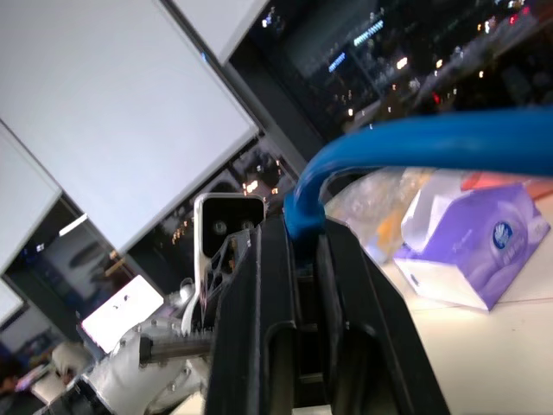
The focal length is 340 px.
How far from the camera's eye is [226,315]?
6.3 cm

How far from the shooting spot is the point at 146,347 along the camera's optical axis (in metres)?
0.136

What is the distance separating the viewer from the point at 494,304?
12.53 inches

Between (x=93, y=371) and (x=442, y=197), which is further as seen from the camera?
(x=442, y=197)

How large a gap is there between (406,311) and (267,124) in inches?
37.33

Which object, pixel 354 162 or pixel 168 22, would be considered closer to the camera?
pixel 354 162

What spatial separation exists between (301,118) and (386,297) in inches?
41.59

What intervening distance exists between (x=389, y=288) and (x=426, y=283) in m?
0.343

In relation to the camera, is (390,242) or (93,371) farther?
(390,242)

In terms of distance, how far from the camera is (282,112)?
39.85 inches

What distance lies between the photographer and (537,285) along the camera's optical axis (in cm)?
30.4

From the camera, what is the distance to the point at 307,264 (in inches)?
3.25

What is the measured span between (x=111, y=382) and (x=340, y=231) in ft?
0.804

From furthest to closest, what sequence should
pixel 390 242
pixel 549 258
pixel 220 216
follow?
pixel 390 242 > pixel 549 258 > pixel 220 216

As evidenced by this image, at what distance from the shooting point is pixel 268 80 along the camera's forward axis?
102.8cm

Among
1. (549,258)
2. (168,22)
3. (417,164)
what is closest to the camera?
(417,164)

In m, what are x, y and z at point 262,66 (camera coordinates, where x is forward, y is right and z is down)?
(1.041, -0.030, -0.432)

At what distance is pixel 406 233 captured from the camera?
0.363 m

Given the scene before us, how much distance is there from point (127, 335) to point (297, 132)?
0.861 metres

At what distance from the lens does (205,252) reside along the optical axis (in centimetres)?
21.1

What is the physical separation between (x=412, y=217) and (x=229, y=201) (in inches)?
9.00

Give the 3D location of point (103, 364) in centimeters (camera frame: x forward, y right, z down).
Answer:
(25.8, -12.9, 12.0)

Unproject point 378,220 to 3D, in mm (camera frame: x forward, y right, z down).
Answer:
(535, 168, 21)
